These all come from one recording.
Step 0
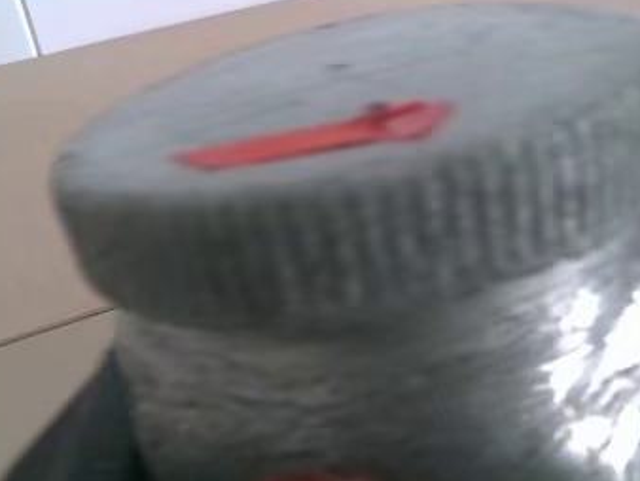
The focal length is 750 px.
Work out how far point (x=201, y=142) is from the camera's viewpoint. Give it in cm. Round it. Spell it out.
Six centimetres.
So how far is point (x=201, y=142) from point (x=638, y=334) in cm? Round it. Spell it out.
Four centimetres.
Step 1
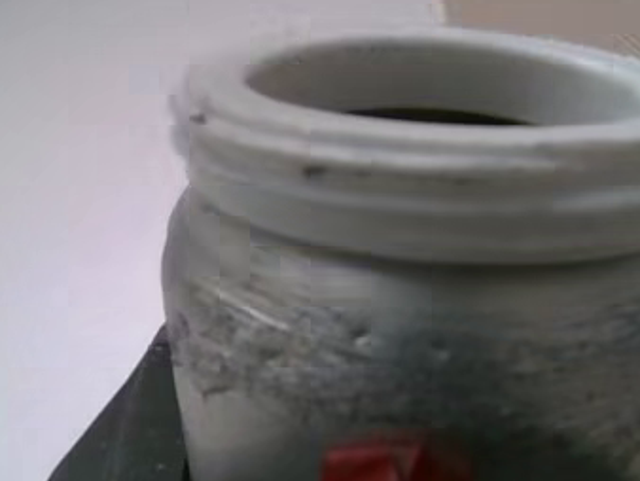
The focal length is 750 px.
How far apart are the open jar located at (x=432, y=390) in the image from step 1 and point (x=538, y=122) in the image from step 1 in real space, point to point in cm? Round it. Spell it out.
Three centimetres.
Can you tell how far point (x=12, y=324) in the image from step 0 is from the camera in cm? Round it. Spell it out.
Twenty-five centimetres.
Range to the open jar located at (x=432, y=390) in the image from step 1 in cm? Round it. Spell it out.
Five centimetres.
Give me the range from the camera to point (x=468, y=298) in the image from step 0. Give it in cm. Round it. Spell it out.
Five centimetres.
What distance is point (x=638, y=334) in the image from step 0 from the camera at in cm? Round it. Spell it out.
Six centimetres.
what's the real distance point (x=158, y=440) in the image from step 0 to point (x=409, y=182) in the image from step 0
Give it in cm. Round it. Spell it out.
Three centimetres.
